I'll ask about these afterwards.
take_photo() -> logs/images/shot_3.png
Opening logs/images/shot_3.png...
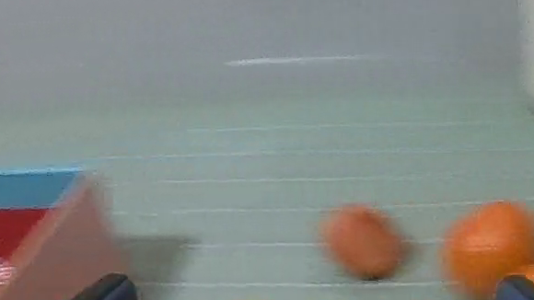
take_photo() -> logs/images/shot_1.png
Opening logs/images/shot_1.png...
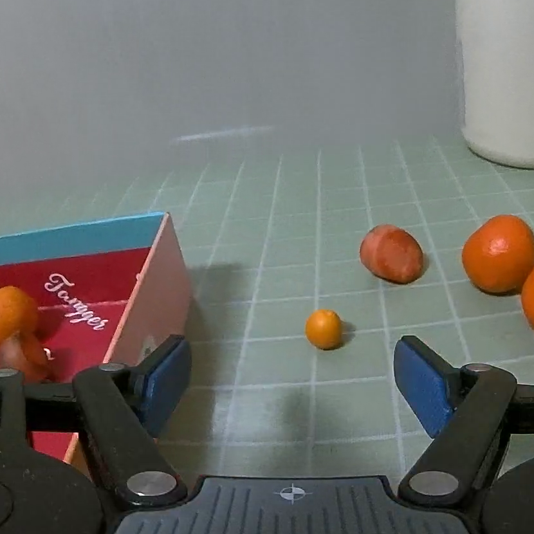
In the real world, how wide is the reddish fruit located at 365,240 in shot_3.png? Around 38 mm
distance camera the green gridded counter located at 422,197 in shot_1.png Around 355 mm
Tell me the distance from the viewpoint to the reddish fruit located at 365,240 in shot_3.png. Around 291 mm
